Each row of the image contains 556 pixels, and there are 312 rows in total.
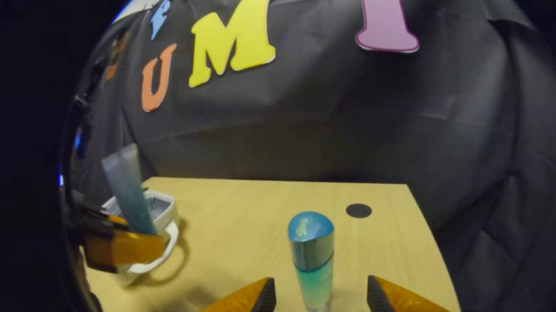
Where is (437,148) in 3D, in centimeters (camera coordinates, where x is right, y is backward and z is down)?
(44.4, -52.8, -4.7)

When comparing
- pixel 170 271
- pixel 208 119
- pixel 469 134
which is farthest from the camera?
pixel 208 119

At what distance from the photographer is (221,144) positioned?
0.765 m

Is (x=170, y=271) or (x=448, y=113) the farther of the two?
(x=448, y=113)

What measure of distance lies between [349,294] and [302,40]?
0.671 metres

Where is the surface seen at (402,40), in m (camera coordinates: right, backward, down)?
(0.294, -0.461, -0.369)

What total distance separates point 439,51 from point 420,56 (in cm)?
6.3

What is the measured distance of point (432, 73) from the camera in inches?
18.56

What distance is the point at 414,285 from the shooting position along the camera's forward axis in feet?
0.785

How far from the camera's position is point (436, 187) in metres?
0.562

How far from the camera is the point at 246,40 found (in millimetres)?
613

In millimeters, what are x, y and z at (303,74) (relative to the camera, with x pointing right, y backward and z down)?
(61, -591, -260)

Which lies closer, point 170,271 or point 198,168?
point 170,271

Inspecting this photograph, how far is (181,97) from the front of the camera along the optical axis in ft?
2.503

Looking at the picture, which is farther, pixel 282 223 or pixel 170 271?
pixel 282 223

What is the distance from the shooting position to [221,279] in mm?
324

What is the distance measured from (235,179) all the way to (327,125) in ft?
1.271

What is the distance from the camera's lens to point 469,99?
0.447 m

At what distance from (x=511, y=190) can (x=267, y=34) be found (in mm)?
931

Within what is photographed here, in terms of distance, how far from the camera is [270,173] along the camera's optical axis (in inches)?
29.17

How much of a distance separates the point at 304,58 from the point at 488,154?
62.9cm

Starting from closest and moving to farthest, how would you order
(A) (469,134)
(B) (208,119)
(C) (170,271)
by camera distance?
(C) (170,271)
(A) (469,134)
(B) (208,119)

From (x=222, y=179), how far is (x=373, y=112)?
1.875 ft
